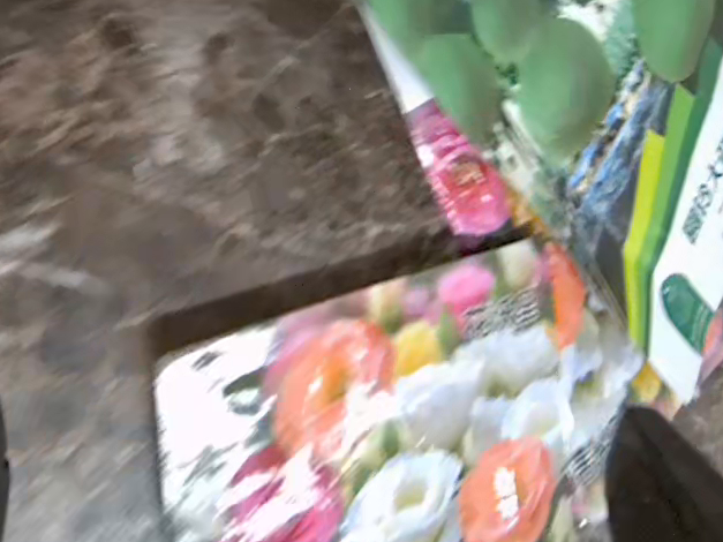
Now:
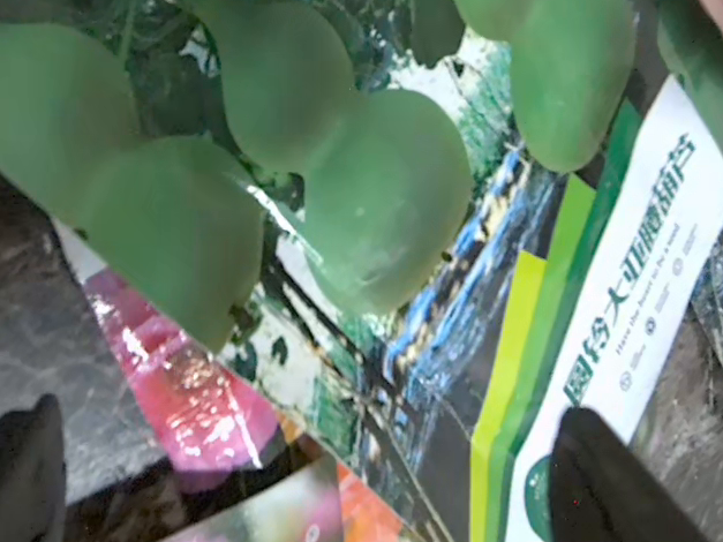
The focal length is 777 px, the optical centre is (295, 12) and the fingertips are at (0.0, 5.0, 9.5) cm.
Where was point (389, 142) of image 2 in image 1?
[562, 49]
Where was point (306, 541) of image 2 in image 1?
[532, 283]
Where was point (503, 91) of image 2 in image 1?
[629, 24]
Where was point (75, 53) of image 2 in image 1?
out of view
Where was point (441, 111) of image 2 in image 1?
[591, 33]
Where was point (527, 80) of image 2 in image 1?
[643, 17]
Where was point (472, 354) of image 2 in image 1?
[621, 192]
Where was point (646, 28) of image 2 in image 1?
out of view
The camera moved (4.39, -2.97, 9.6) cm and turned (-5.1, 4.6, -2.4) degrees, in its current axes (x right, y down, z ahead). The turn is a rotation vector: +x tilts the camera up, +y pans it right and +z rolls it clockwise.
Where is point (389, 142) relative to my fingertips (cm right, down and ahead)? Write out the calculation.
In image 1: (562, 49)
Lens distortion: small
Without the rotation = (562, 49) rotated by (5.1, -4.6, 2.4) degrees = (493, -11)
Disparity in y = -11 - 142 = -153 px
Pixels from centre = -11 - 12 = -23 px
Depth = (focal length * move down - pixels from centre * move ahead) / disparity = (777 * (-2.97) - (-23) * 9.6) / (-153) = (-2307.69 - (-220.8)) / (-153) = -2086.89 / (-153) = 13.6 cm
Right of the camera ≈ 1.7 cm
Down from the camera ≈ 2.1 cm
Offset = (right, down, depth) - fingertips = (1.7, 2.1, 13.6) - (0.0, 5.0, 9.5) = (1.7, -2.9, 4.1) cm
If I closed now, would that point be between the fingertips? no
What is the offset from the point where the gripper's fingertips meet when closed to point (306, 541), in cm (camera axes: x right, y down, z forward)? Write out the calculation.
In image 1: (532, 283)
Lens distortion: small
Without the rotation = (532, 283) rotated by (5.1, -4.6, 2.4) degrees = (450, 211)
Disparity in y = 211 - 541 = -330 px
Pixels from centre = 211 - 12 = 199 px
Depth = (focal length * move down - pixels from centre * move ahead) / disparity = (777 * (-2.97) - 199 * 9.6) / (-330) = (-2307.69 - 1910.4) / (-330) = -4218.09 / (-330) = 12.8 cm
Right of the camera ≈ 0.2 cm
Down from the camera ≈ 8.2 cm
Offset = (right, down, depth) - fingertips = (0.2, 8.2, 12.8) - (0.0, 5.0, 9.5) = (0.2, 3.2, 3.3) cm
If I closed now, would that point be between the fingertips? no
